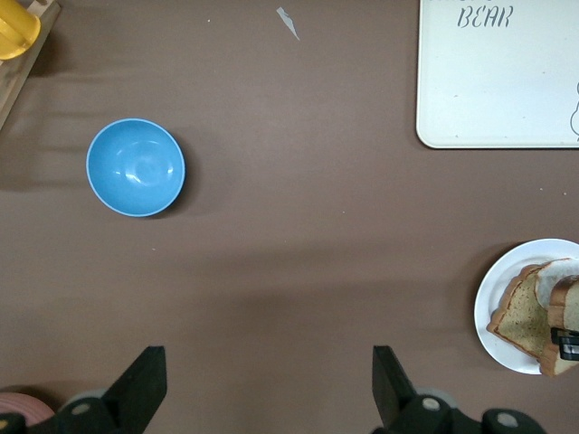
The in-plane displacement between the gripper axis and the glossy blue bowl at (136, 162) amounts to 22.1cm to the left and 11.8cm up.
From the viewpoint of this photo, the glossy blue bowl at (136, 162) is 51.6cm away.
